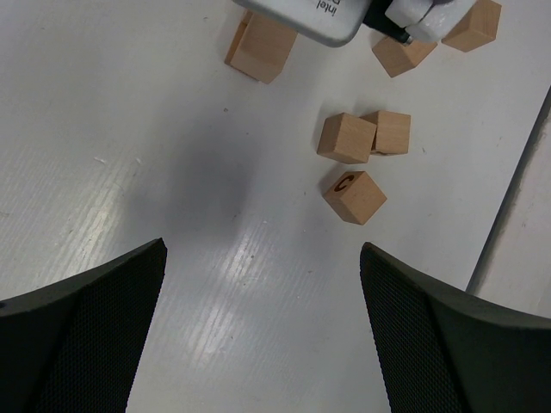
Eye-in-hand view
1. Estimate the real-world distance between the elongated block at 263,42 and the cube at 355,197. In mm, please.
122mm
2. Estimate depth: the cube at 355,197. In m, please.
0.248m
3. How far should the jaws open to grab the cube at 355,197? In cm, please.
3.7cm
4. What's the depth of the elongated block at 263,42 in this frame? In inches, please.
8.0in
